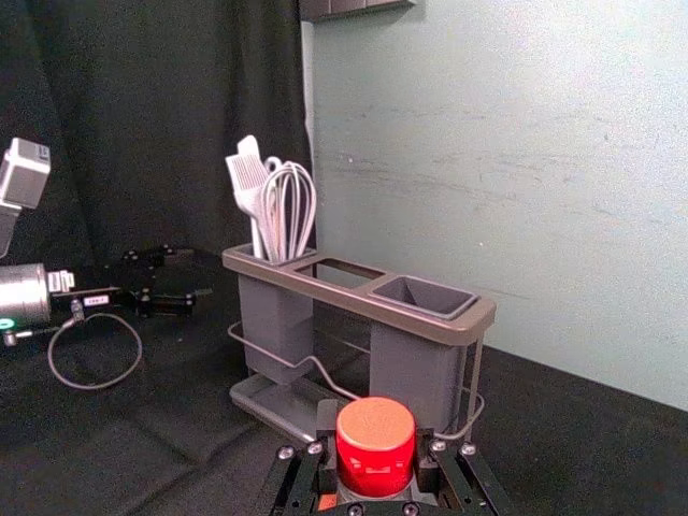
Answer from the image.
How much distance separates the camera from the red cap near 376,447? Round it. Approx. 13 centimetres.
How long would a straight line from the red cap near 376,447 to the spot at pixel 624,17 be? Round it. Approx. 73 centimetres.
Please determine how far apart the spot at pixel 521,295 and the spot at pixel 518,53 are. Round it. Approx. 43 centimetres.
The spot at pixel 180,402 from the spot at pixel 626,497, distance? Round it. Approx. 41 centimetres.
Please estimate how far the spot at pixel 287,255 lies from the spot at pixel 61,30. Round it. Approx. 68 centimetres.
